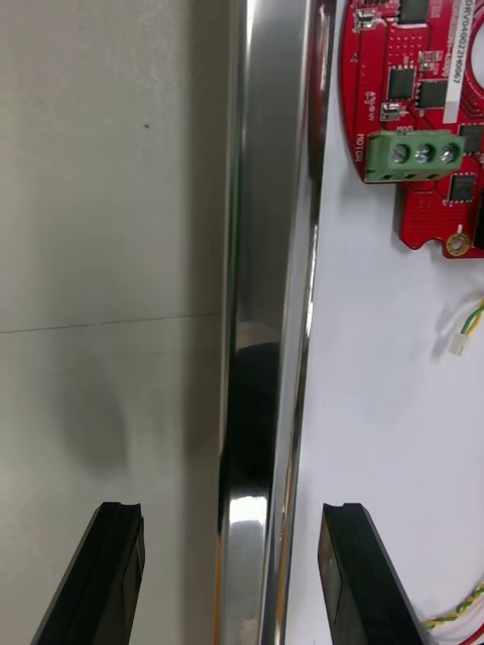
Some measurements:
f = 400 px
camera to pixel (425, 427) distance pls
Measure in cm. approx. 13.0 cm
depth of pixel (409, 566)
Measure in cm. approx. 15.2 cm
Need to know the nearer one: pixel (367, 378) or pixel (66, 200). pixel (66, 200)
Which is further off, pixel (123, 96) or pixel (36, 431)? pixel (36, 431)
